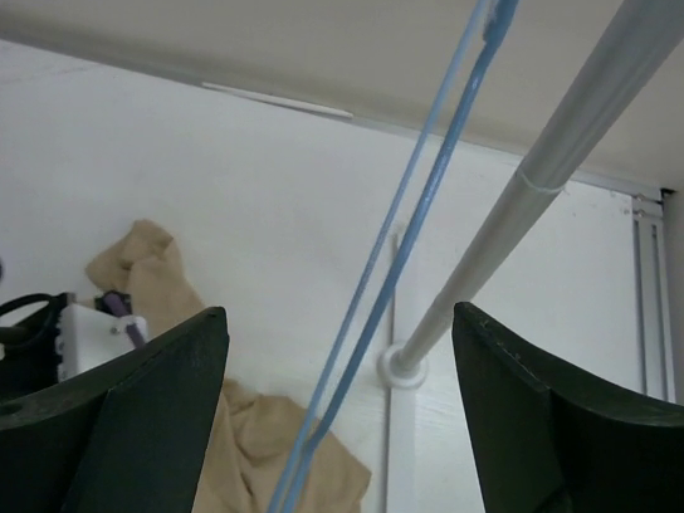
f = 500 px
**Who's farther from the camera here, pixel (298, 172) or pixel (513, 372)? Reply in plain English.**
My answer is pixel (298, 172).

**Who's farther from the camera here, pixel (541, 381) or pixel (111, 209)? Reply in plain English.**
My answer is pixel (111, 209).

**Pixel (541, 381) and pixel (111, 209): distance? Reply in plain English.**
Best guess: 0.684 m.

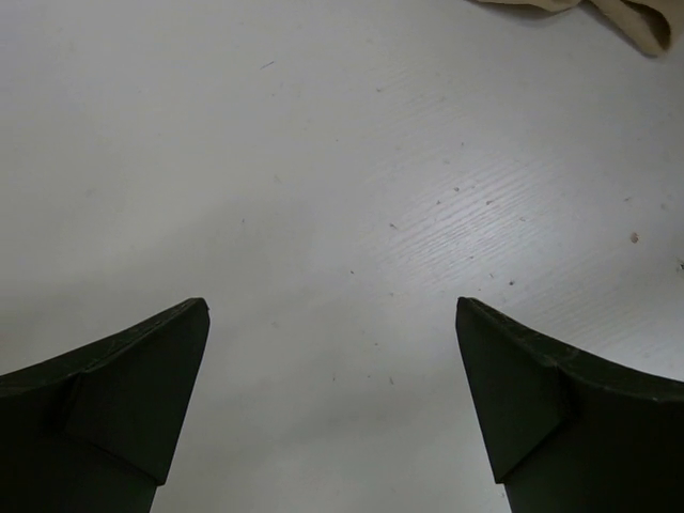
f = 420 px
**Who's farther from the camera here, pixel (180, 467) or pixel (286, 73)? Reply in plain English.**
My answer is pixel (286, 73).

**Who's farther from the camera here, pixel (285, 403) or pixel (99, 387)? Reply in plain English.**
My answer is pixel (285, 403).

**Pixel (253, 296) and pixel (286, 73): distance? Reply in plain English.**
Best guess: 0.156 m.

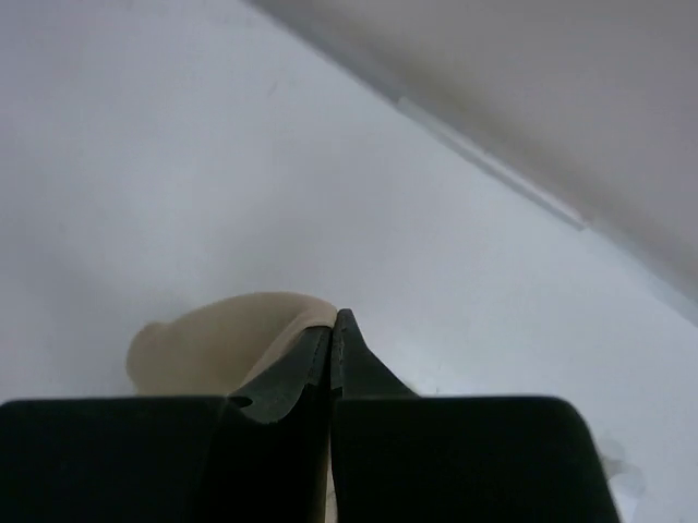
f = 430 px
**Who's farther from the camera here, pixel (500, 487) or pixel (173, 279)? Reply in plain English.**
My answer is pixel (173, 279).

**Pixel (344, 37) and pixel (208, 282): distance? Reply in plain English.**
Best guess: 0.290 m.

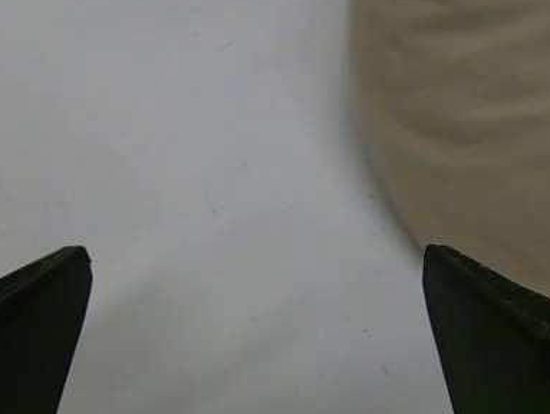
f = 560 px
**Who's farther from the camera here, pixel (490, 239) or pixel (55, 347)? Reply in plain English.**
My answer is pixel (490, 239).

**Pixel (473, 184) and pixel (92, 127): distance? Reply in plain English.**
Best guess: 0.258 m.

